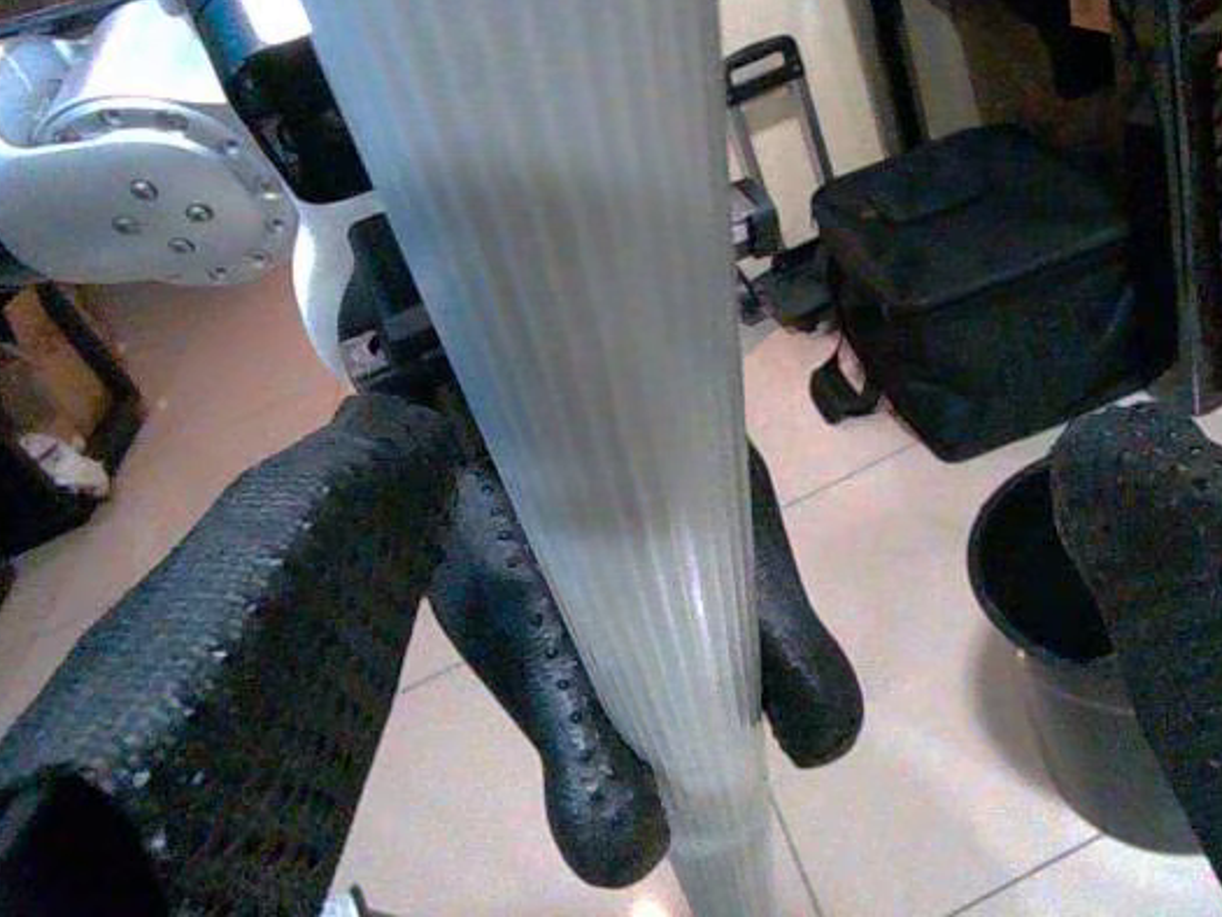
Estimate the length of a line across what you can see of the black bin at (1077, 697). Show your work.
True size ≈ 31.7 cm
Opposite edges: (997, 491), (1134, 842)
Apparent size = √((1134 - 997)² + (842 - 491)²) = 377 px
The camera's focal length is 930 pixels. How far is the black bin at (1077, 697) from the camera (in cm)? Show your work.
Distance = focal length × true size / apparent size = 930 × 31.7 / 377 = 78.2 cm
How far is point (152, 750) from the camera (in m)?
0.06
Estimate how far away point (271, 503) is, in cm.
7.1
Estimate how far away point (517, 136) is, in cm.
7.9
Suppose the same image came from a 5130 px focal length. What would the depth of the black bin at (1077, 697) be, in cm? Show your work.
Distance = focal length × true size / apparent size = 5130 × 31.7 / 377 = 431.4 cm
